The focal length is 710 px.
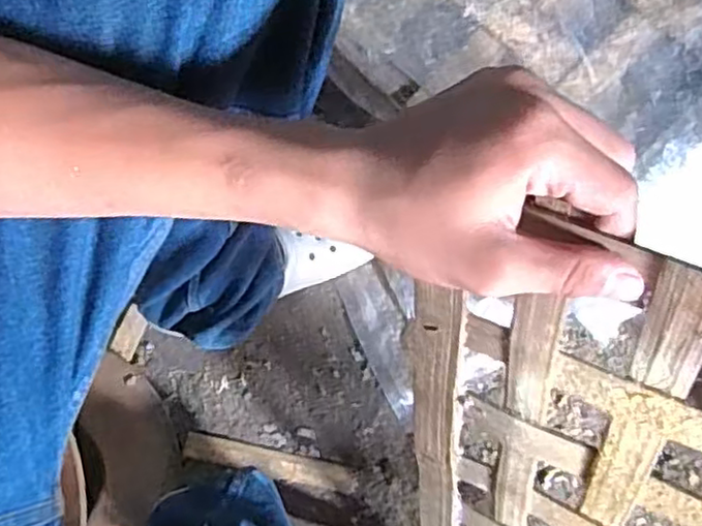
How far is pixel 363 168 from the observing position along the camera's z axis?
26.0cm

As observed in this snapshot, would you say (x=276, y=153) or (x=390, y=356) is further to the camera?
(x=390, y=356)

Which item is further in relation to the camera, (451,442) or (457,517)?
(457,517)

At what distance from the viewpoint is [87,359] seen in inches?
13.70

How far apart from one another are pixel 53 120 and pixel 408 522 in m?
0.564

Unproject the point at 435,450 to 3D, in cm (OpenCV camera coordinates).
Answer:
(5.4, 11.9, 44.9)

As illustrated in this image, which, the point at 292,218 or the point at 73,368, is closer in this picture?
the point at 292,218

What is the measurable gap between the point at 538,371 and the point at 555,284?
0.298 ft

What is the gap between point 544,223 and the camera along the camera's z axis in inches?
10.87

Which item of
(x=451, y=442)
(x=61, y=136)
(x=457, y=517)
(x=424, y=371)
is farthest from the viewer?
(x=457, y=517)

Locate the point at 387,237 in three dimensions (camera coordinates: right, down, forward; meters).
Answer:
(0.013, -0.010, 0.263)

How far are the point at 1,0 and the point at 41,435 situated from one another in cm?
19.8

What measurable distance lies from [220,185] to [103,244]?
9.7cm

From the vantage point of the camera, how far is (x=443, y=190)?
25.0cm

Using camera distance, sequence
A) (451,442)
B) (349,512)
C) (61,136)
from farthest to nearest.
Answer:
(349,512)
(451,442)
(61,136)

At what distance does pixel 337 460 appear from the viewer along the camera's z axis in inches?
27.84

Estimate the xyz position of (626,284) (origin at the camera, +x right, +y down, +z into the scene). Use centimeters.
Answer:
(10.4, 0.8, 26.8)

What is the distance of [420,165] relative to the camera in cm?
25.4

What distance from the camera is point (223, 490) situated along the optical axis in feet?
2.067

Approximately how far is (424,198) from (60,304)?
0.598 ft

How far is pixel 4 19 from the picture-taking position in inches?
11.90

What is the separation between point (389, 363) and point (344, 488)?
131mm

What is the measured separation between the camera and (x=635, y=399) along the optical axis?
31.8 centimetres
